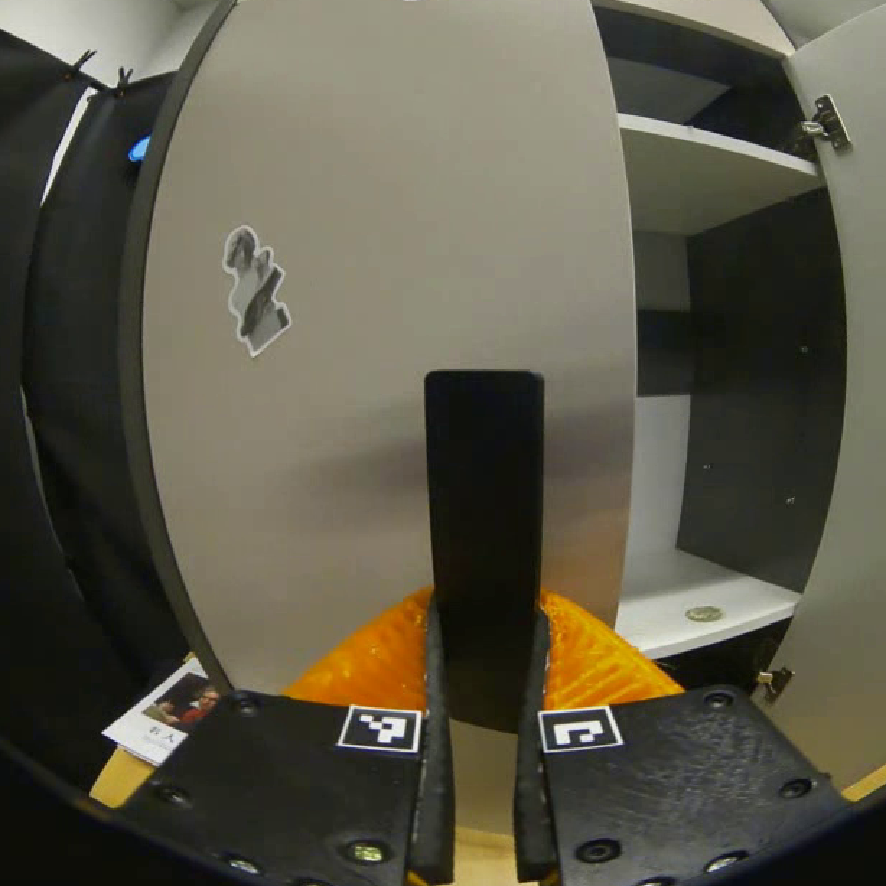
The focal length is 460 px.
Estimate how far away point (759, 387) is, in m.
0.389
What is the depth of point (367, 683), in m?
0.079
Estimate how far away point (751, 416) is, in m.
0.403
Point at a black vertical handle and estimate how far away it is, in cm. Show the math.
Location: (485, 406)
Endpoints: (433, 551), (540, 551)
Apparent span = 540 - 433 = 107 px
Real span ≈ 2.8 cm
Distance from the camera = focal length × real span / apparent span = 460 × 2.8 / 107 = 12.0 cm
